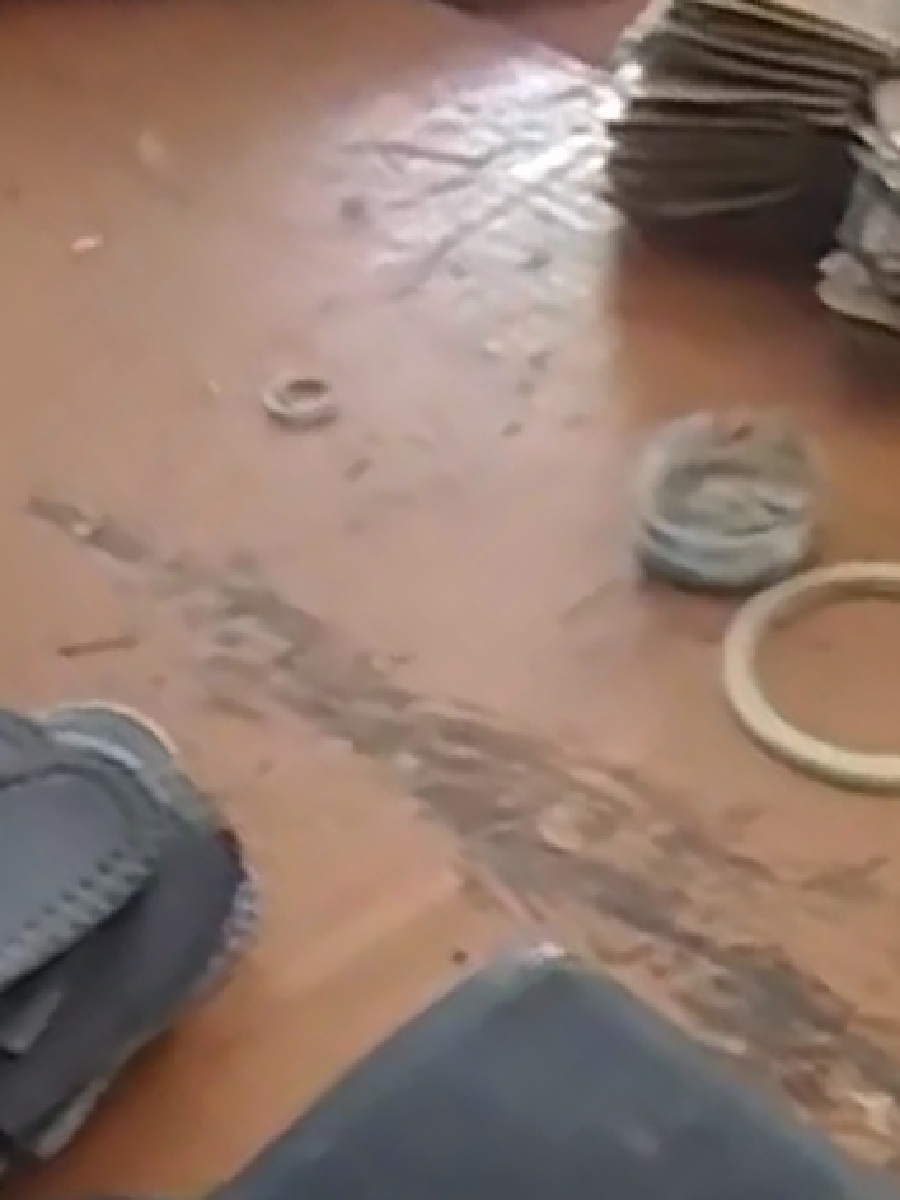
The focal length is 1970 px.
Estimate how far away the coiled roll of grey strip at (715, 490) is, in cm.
66.5
